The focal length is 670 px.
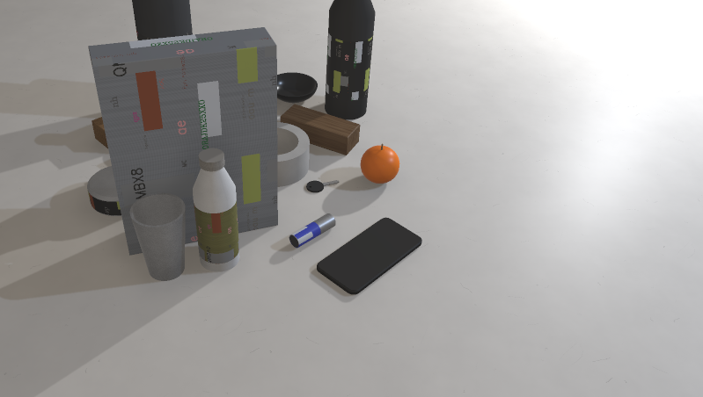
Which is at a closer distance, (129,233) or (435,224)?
(129,233)

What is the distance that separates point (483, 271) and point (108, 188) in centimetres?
53.5

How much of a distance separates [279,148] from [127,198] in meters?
0.32

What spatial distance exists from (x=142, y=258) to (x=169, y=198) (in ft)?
0.35

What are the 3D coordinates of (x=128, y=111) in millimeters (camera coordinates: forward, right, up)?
(763, -255, 100)

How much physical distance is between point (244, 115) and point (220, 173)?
3.17 inches

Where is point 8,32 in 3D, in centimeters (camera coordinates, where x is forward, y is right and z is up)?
(137.3, -70.6, 34.3)

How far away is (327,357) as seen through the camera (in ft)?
2.57

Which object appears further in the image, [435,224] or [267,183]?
[435,224]

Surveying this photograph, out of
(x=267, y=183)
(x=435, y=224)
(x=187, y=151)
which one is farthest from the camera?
(x=435, y=224)

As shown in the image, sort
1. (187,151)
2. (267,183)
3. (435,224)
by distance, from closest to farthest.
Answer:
1. (187,151)
2. (267,183)
3. (435,224)

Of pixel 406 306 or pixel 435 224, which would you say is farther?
pixel 435 224

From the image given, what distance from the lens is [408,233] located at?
95.1cm

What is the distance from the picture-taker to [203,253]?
0.86m

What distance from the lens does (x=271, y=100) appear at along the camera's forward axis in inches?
32.54

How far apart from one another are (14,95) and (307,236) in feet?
2.11

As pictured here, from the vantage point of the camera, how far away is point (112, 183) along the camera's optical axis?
3.128 feet

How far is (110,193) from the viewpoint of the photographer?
0.94 meters

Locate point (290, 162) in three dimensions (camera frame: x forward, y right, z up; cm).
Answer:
(100.9, -9.1, 5.4)

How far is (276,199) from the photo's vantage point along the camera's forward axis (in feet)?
3.04

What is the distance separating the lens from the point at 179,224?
0.81 meters

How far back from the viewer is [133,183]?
82.4cm

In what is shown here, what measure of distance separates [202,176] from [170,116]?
3.13 inches
